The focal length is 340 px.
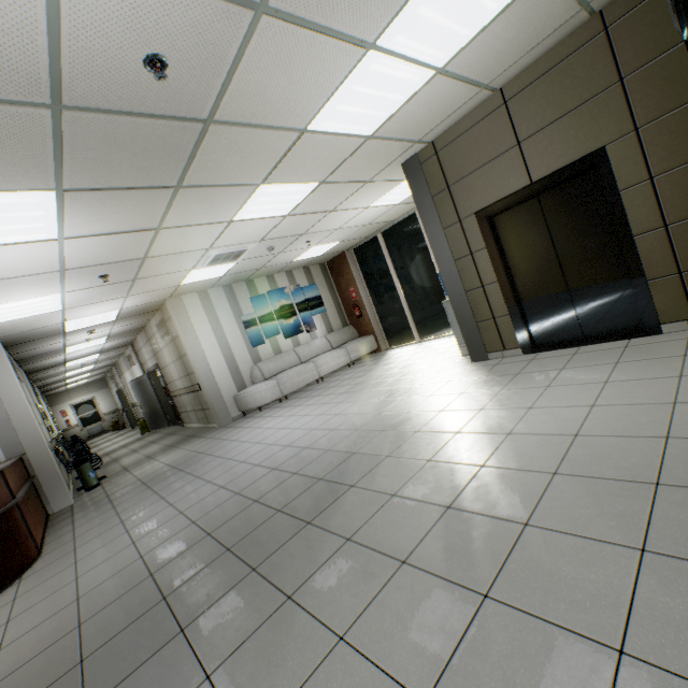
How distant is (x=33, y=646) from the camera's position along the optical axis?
8.17 ft

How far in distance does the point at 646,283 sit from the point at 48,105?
5.40 m

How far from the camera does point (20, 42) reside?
68.4 inches

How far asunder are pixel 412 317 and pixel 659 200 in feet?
21.0

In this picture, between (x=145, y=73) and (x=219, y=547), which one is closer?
(x=145, y=73)

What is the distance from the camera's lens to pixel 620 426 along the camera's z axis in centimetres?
243

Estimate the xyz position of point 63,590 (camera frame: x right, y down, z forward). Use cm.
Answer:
(-257, 226, 316)

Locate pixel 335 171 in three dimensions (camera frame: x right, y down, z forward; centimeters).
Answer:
(-11, -233, 465)

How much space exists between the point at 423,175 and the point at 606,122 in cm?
219

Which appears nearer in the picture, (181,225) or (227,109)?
(227,109)

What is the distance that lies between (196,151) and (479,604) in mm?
3857

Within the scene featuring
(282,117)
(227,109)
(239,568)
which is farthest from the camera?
(282,117)

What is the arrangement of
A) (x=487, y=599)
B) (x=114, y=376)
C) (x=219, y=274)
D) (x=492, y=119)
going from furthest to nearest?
(x=114, y=376), (x=219, y=274), (x=492, y=119), (x=487, y=599)

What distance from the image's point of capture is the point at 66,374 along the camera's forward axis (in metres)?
14.1

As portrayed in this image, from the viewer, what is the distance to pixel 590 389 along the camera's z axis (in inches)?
123

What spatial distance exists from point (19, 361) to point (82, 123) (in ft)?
30.1

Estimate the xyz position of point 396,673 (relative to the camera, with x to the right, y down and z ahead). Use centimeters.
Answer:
(21, 133, 139)

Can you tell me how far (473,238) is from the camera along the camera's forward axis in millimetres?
4895

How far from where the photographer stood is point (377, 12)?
2.37 meters

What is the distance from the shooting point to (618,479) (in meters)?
1.95

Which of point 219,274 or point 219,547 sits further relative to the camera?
point 219,274

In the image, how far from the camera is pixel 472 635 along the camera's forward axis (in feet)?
4.66

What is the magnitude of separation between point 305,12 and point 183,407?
10.2 metres
